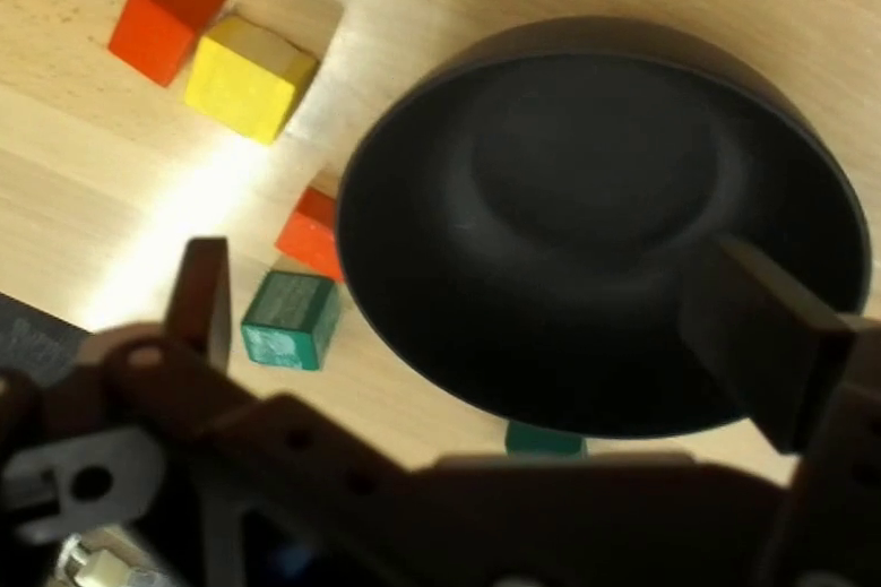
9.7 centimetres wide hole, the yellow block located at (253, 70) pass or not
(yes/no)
Yes.
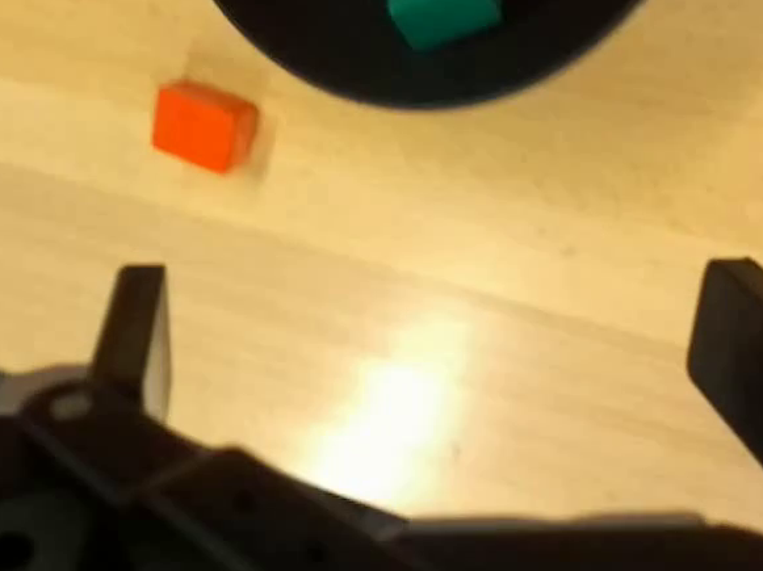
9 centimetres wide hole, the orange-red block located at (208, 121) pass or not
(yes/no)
Yes.
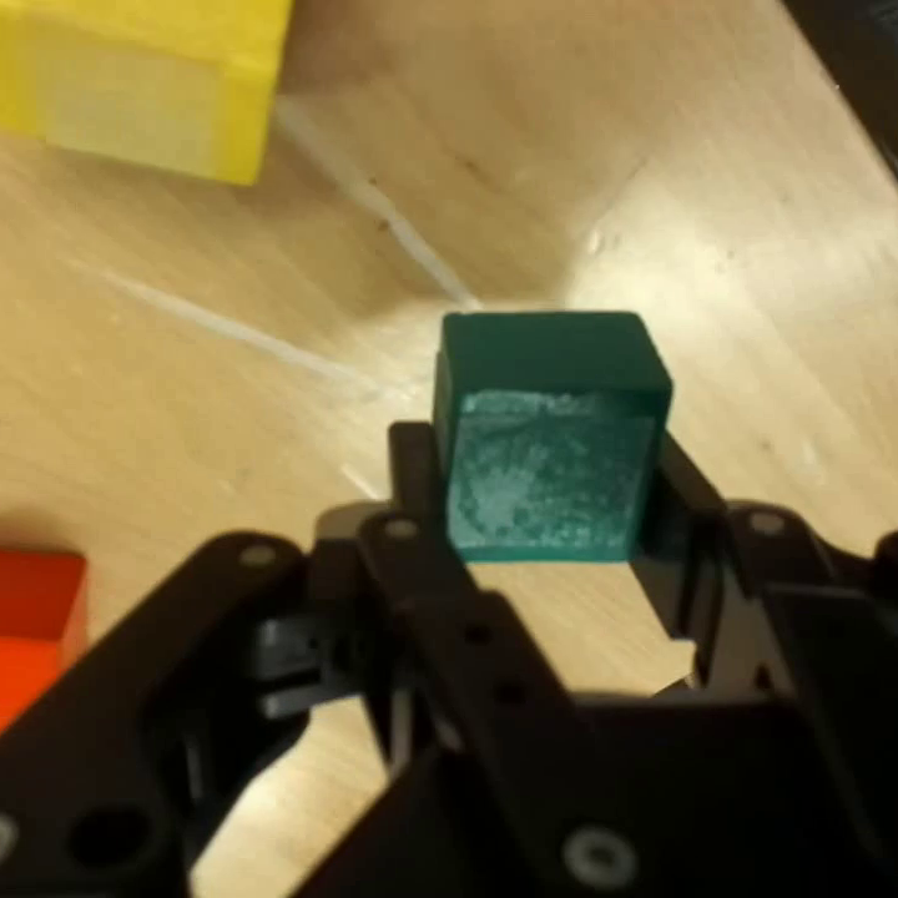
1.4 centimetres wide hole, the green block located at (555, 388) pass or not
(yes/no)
No.
